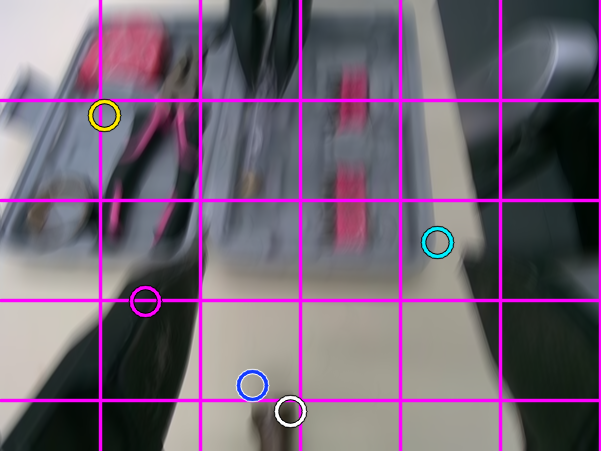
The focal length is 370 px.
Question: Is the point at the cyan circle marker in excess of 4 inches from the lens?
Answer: yes

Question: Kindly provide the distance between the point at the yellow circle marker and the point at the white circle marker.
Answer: 8.8 inches

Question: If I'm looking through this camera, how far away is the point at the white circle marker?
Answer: 7.0 inches

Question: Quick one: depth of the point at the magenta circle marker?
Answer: 2.6 inches

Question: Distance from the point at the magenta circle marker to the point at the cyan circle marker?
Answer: 7.1 inches

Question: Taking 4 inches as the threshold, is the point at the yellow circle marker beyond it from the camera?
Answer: yes

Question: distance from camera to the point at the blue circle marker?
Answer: 7.4 inches

